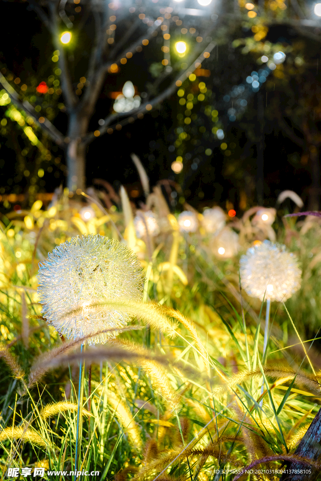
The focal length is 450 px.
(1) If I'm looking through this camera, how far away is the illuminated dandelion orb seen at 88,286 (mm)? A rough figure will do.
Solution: 1105
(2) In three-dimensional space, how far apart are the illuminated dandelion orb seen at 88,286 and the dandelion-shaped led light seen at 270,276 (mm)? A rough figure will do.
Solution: 724
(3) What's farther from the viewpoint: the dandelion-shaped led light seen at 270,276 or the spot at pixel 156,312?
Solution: dandelion-shaped led light seen at 270,276
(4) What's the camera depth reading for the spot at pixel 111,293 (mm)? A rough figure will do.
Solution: 1123
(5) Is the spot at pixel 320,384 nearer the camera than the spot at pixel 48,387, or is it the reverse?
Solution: spot at pixel 320,384
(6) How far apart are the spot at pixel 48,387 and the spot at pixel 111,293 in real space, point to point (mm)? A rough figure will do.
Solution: 655
